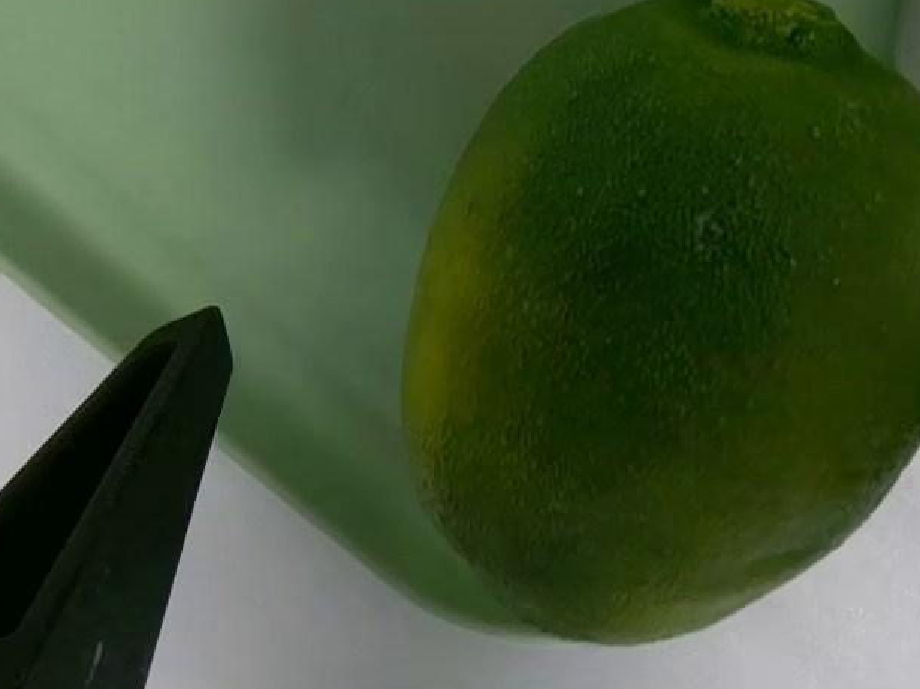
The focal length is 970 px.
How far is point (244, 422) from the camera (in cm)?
17.2
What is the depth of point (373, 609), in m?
0.193
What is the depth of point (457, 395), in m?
0.108
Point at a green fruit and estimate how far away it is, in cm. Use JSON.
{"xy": [684, 305], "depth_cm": 9.3}
